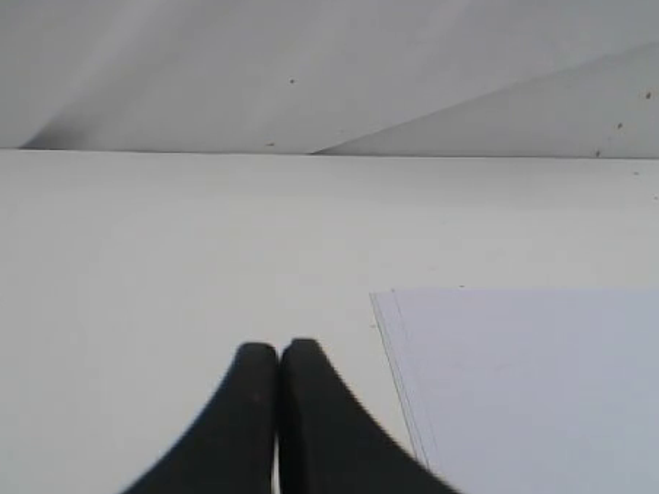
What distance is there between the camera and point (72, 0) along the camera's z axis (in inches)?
24.84

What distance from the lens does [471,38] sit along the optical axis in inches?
26.53

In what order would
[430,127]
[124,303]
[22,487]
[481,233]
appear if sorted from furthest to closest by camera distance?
1. [430,127]
2. [481,233]
3. [124,303]
4. [22,487]

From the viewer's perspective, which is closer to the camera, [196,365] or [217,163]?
[196,365]

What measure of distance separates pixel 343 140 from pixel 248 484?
0.675 meters

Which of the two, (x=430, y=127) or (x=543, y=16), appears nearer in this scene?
(x=543, y=16)

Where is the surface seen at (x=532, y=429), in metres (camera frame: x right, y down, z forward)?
(0.110, 0.099, 0.406)

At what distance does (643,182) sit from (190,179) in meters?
0.423

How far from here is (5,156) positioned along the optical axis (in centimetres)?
68.5

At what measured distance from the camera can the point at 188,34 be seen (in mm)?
656

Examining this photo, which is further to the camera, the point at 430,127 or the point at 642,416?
the point at 430,127

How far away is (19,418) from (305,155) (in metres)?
0.429

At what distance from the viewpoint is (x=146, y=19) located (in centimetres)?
64.6

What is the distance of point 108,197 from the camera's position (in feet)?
2.030

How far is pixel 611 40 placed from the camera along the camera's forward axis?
26.85 inches

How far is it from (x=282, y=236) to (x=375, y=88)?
21.2 centimetres

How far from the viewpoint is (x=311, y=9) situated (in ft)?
2.124

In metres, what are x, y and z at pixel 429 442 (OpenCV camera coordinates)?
(0.053, 0.104, 0.393)

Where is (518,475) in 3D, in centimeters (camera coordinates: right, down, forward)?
(9.5, 11.6, 37.8)

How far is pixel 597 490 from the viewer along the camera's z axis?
375 millimetres

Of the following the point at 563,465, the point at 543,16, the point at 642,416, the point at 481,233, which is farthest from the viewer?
the point at 543,16

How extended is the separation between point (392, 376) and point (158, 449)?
5.66 inches

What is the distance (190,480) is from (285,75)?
2.110ft
